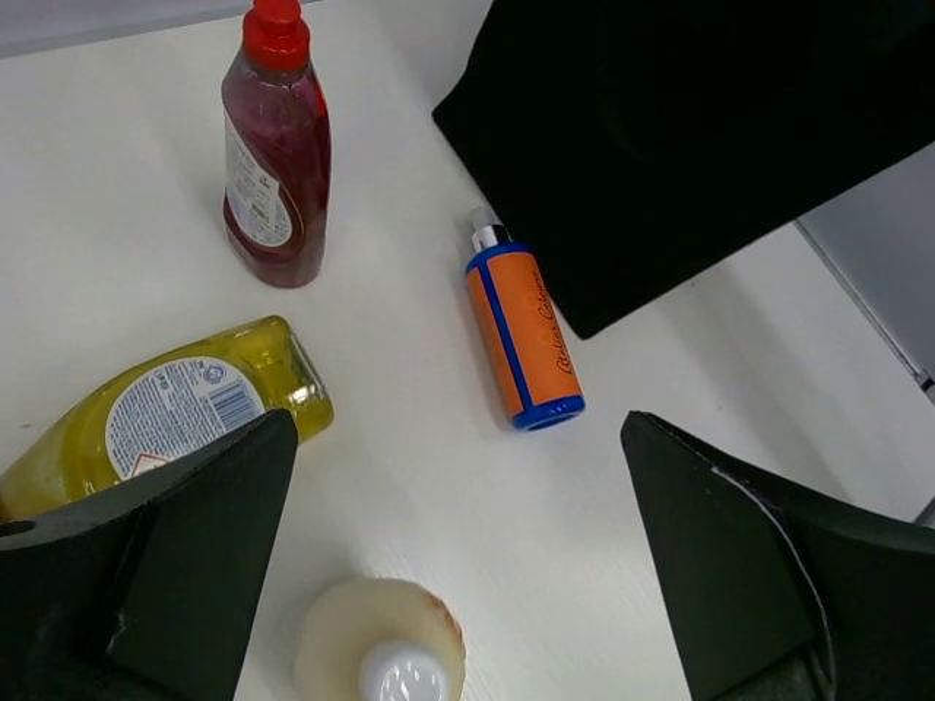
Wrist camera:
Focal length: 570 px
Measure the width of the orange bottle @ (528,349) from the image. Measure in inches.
Around 2.1 in.

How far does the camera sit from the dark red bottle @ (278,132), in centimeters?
Around 29.2 cm.

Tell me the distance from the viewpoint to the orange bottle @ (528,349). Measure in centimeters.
Around 40.1 cm.

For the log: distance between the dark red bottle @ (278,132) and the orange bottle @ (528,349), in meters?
Around 0.209 m.

